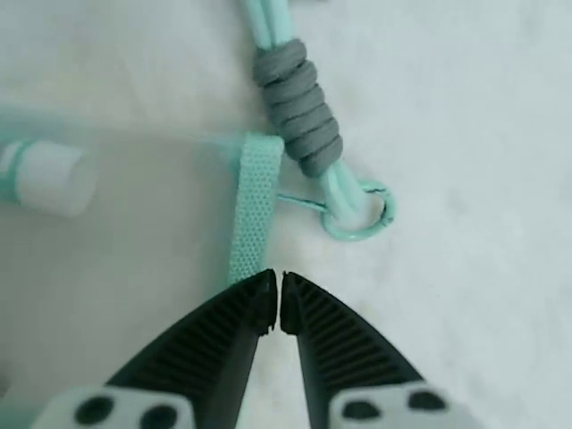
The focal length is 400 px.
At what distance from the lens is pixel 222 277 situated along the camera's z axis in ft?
0.50

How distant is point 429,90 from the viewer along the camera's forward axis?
0.491ft

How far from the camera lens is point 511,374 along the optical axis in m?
0.17

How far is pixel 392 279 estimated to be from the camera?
0.530 ft

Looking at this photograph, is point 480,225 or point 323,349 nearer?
point 323,349

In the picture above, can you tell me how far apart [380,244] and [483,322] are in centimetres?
5.5

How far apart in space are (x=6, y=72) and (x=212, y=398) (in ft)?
0.42

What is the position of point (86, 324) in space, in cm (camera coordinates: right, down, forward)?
(-7.9, 4.2, 15.3)

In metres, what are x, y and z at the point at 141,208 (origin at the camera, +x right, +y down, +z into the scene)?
(-0.055, -0.002, 0.145)

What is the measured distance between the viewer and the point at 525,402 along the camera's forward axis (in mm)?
172

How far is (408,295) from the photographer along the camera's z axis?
0.534ft

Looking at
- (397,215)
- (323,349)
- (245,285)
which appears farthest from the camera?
(397,215)

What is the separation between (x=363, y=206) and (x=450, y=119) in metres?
0.05

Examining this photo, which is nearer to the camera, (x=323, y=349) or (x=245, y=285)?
(x=323, y=349)

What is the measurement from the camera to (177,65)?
0.14m

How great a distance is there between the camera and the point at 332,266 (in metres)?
0.16

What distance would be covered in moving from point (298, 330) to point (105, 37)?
114 millimetres

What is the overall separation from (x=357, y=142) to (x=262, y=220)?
0.156 ft

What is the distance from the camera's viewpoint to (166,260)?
0.15 m

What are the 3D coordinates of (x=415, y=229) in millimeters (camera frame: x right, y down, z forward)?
(47, 6, 158)

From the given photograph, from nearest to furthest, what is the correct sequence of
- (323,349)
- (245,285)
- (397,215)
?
(323,349), (245,285), (397,215)

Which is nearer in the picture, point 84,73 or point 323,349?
point 323,349
